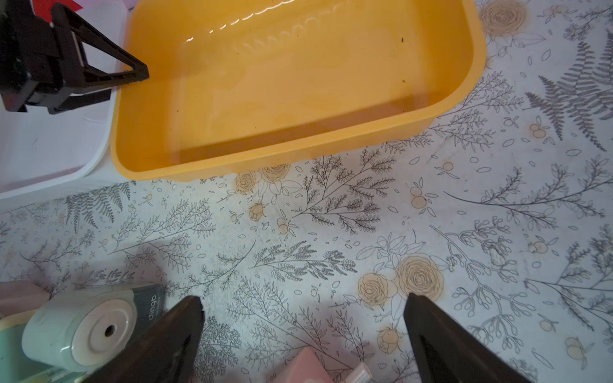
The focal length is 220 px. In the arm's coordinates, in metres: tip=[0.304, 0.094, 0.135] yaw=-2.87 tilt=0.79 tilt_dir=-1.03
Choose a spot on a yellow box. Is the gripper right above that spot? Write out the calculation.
Yellow box: pixel (279, 81)
Where the gripper would land: (336, 281)
Error right in the picture ≈ -0.063 m
Error up in the picture ≈ 0.223 m
Picture right, in the arm's axes = (cos(yaw), sin(yaw)) = (cos(-2.87), sin(-2.87)) = (-0.963, -0.268)
Picture up, in the arm's axes = (-sin(yaw), cos(yaw)) = (0.268, -0.963)
Move = error right · picture right + error up · picture up = -0.063 · (-0.963, -0.268) + 0.223 · (0.268, -0.963) = (0.120, -0.198) m
Target = tip + move = (0.304, 0.094) + (0.120, -0.198) = (0.424, -0.104) m
Distance to move = √(0.120² + (-0.198)²) = 0.232 m
Lined up (within 0.02 m)? 0.232 ≥ 0.02, so no
